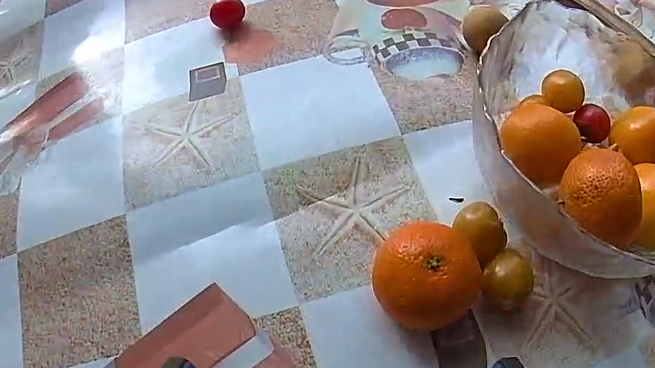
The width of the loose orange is 4 cm.
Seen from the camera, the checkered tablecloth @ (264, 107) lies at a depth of 21 cm.
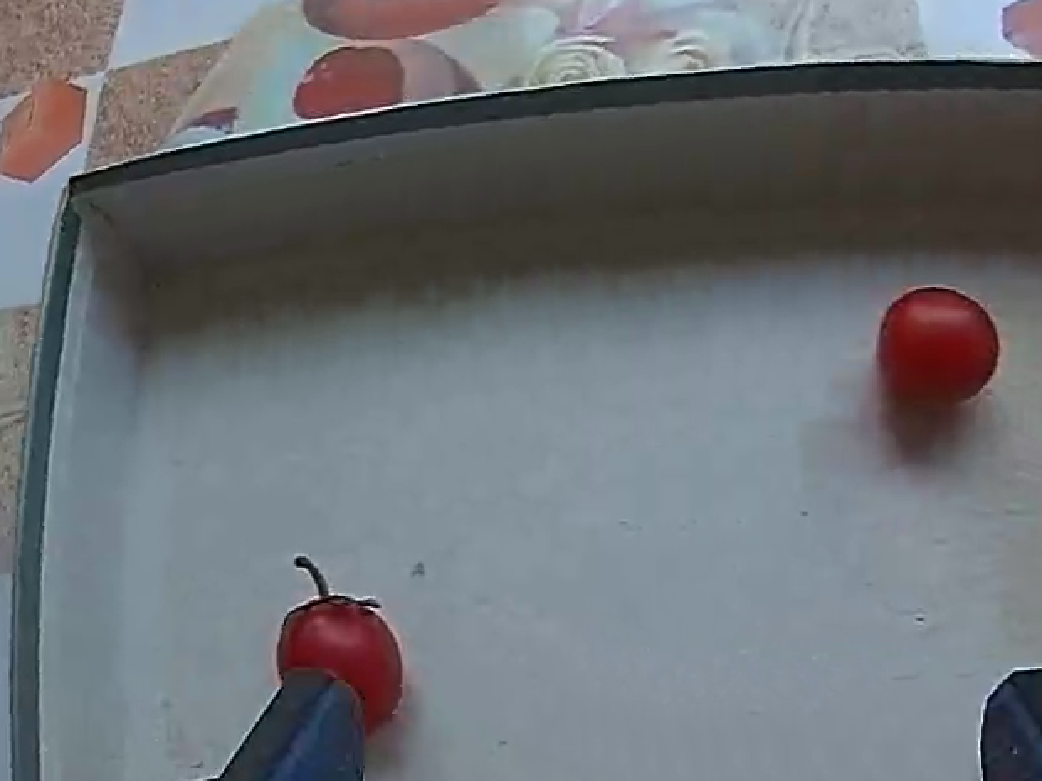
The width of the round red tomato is 2 cm.
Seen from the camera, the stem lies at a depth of 18 cm.
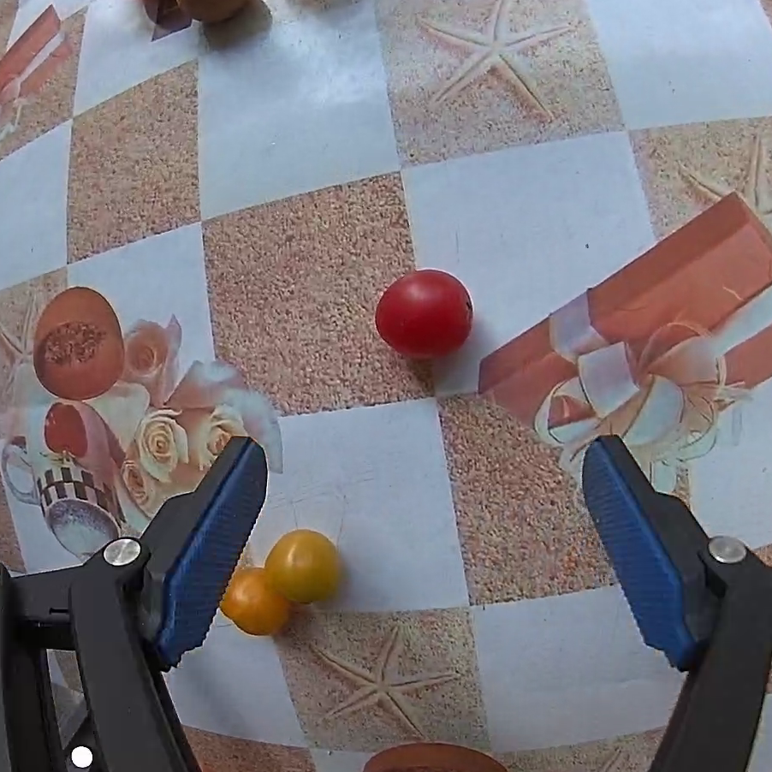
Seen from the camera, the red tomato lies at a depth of 12 cm.
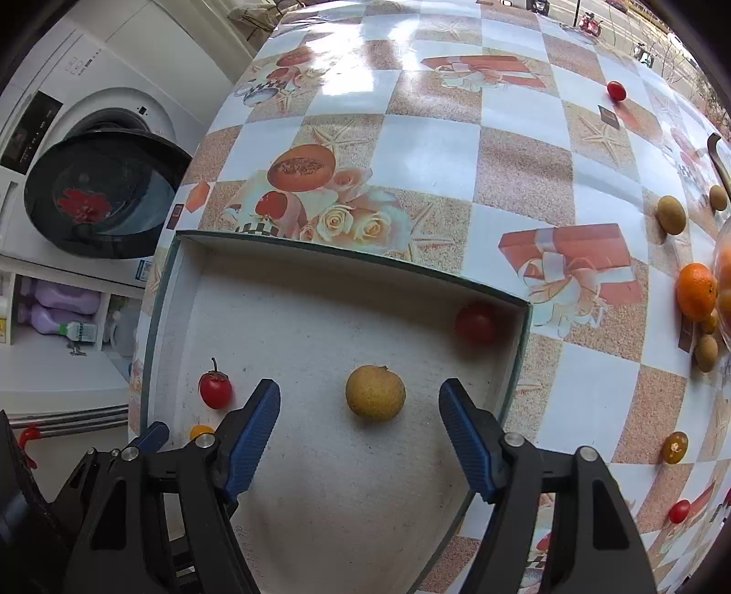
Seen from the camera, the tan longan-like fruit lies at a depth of 12 cm.
